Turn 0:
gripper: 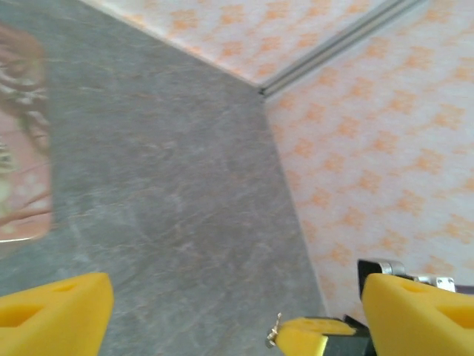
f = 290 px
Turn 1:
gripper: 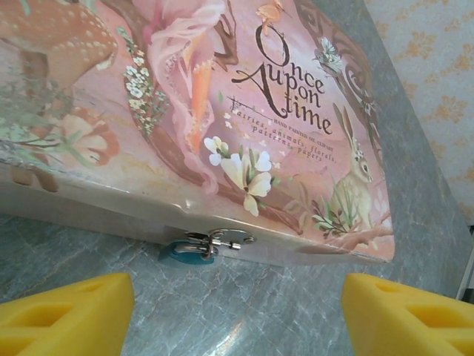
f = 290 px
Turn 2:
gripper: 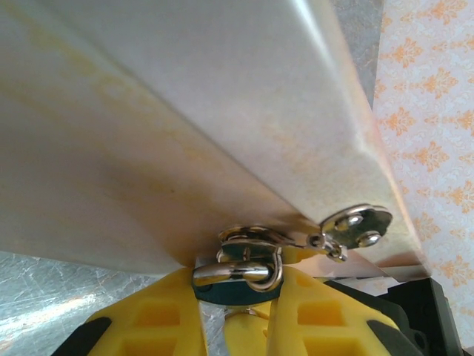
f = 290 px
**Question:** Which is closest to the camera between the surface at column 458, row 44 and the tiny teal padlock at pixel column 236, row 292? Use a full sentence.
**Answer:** Measured from the camera, the closer of the surface at column 458, row 44 and the tiny teal padlock at pixel column 236, row 292 is the tiny teal padlock at pixel column 236, row 292.

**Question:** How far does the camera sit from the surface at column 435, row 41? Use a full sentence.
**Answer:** The distance from the camera to the surface at column 435, row 41 is 22.5 inches.

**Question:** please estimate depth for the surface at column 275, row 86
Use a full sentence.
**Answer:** The surface at column 275, row 86 has a depth from the camera of 1.8 inches.

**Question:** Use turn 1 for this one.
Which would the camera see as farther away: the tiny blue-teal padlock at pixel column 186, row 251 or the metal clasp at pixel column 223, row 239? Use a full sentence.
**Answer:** Of the tiny blue-teal padlock at pixel column 186, row 251 and the metal clasp at pixel column 223, row 239, the one sitting further away is the tiny blue-teal padlock.

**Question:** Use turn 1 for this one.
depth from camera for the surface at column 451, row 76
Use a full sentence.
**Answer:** The distance between the camera and the surface at column 451, row 76 comes out to 22.3 inches.

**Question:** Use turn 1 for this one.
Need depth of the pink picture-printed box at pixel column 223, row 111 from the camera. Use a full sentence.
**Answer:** Measured from the camera, the pink picture-printed box at pixel column 223, row 111 is 5.0 inches away.

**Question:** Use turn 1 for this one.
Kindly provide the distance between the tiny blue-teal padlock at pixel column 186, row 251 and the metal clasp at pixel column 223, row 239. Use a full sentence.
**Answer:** The actual distance between the tiny blue-teal padlock at pixel column 186, row 251 and the metal clasp at pixel column 223, row 239 is close to 1.2 inches.

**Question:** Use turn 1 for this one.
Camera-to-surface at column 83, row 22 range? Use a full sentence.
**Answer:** The surface at column 83, row 22 appears at a camera distance of 3.9 inches.

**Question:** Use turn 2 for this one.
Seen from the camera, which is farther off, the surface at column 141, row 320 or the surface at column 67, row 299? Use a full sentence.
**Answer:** Between the surface at column 141, row 320 and the surface at column 67, row 299, the greater distance from the camera belongs to the surface at column 67, row 299.

